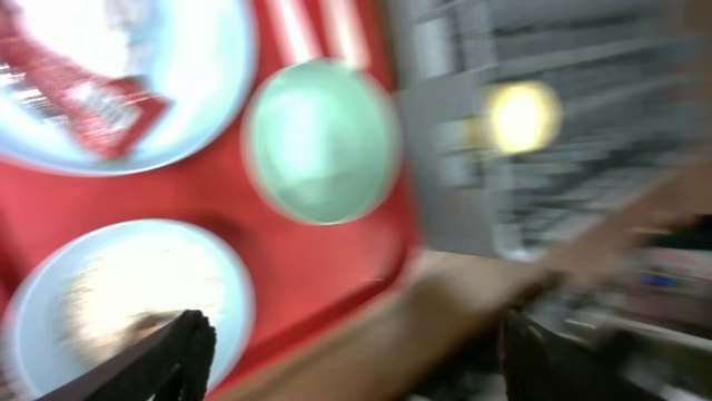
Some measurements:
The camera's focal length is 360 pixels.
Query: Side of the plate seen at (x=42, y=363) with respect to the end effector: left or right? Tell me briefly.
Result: Looks like left.
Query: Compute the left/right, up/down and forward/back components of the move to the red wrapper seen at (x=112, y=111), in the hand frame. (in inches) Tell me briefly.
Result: It needs 6.1 inches left, 0.9 inches up and 6.2 inches forward.
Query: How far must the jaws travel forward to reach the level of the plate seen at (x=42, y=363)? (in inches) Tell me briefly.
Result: 2.6 inches in the pointing direction.
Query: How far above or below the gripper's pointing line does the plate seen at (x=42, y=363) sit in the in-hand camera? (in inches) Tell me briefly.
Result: 3.7 inches down in the tool frame.
